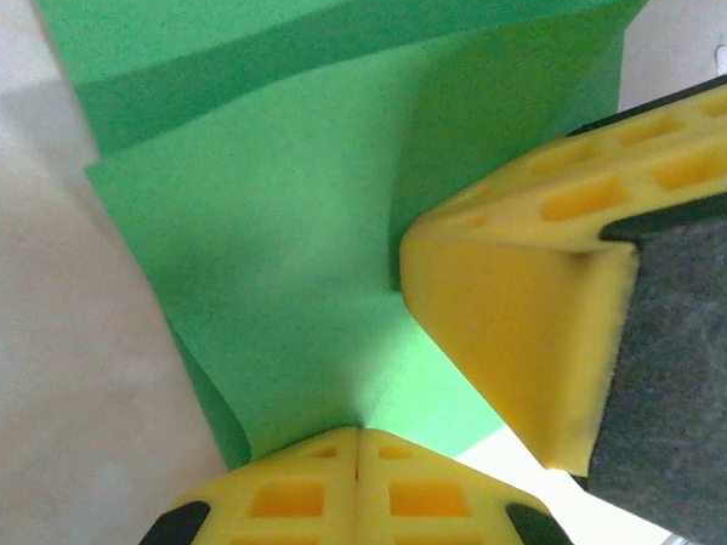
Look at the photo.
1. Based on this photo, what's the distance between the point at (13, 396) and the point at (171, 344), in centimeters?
It comes to 2.0 cm.
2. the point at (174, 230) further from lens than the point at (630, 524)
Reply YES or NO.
NO
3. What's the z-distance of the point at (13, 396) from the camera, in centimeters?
Close to 5.8 cm.
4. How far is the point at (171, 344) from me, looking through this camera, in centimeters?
I'd say 6.7 cm.
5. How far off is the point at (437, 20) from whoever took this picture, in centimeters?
Around 7.2 cm.
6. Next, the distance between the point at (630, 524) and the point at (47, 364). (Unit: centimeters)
Approximately 21.8 cm.
